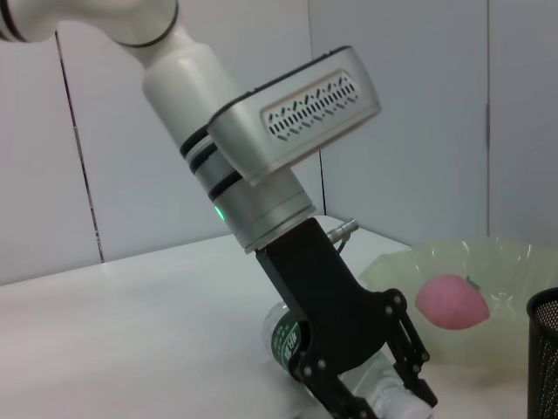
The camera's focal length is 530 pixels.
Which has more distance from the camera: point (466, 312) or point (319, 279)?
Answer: point (466, 312)
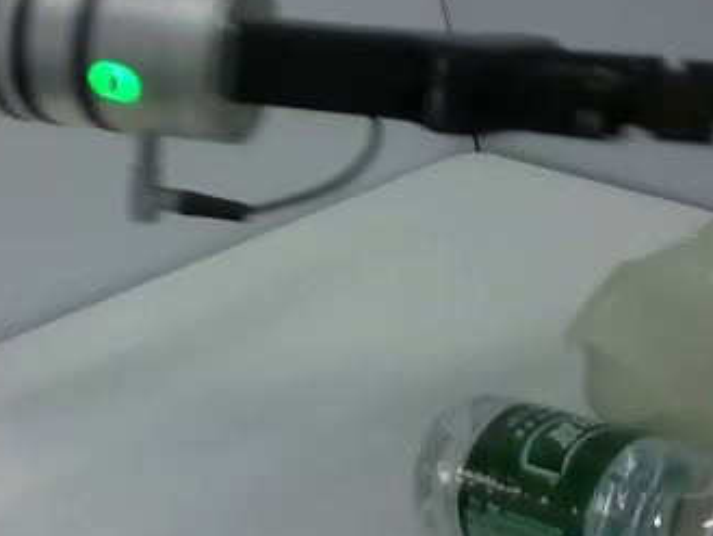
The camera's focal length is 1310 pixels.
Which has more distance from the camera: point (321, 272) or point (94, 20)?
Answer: point (321, 272)
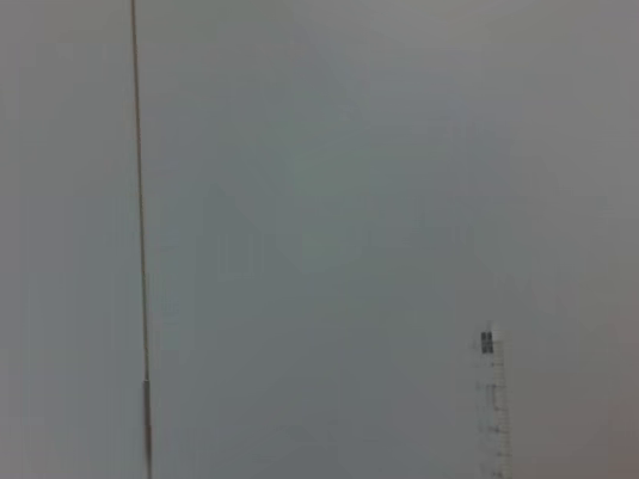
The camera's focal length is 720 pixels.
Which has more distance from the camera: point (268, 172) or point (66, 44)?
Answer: point (66, 44)
